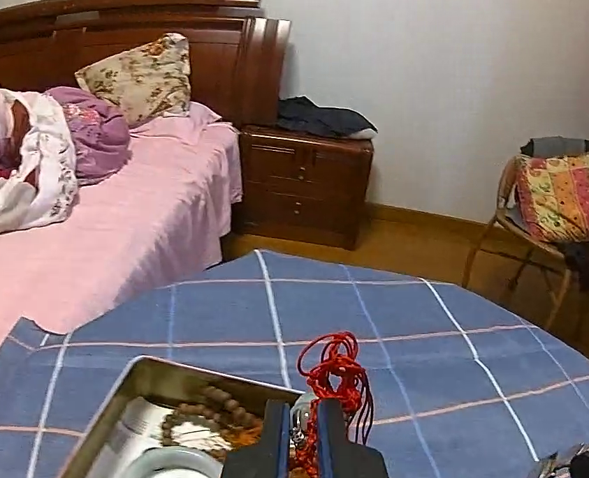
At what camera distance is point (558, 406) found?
310 millimetres

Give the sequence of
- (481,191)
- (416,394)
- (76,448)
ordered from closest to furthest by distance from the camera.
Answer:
1. (76,448)
2. (416,394)
3. (481,191)

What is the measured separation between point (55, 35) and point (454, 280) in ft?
6.944

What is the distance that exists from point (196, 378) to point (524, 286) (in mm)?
1821

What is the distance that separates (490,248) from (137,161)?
1504 mm

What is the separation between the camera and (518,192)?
4.538ft

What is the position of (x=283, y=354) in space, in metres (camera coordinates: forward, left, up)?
(0.340, 0.009, -0.093)

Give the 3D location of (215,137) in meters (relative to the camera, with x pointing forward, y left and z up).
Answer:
(1.515, 0.282, 0.371)

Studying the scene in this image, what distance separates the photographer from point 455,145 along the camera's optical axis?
6.616 feet

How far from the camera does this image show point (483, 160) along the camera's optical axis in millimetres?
2038

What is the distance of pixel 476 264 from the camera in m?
1.860

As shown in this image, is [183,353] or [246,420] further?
[183,353]

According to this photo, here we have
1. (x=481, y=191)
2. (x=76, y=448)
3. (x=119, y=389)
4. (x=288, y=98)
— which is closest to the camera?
(x=76, y=448)

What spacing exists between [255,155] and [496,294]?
1.128m

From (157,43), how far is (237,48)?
32.9 cm

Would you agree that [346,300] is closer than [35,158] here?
Yes

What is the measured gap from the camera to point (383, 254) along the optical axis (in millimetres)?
1837

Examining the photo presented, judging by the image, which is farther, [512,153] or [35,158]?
[512,153]

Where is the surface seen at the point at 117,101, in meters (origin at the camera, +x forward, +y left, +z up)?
(1.460, 0.654, 0.532)

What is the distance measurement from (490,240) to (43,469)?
6.654ft

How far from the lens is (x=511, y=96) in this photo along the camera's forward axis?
1.883 m

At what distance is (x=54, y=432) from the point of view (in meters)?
0.230

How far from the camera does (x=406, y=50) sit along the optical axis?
1.832 meters
